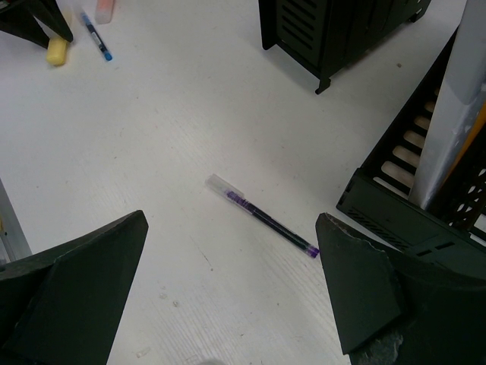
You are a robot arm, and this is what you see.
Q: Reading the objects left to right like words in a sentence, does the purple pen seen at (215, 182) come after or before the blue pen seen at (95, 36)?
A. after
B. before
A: A
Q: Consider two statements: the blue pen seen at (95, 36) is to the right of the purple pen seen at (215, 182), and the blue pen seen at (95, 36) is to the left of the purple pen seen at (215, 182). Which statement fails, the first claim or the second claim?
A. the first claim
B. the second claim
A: A
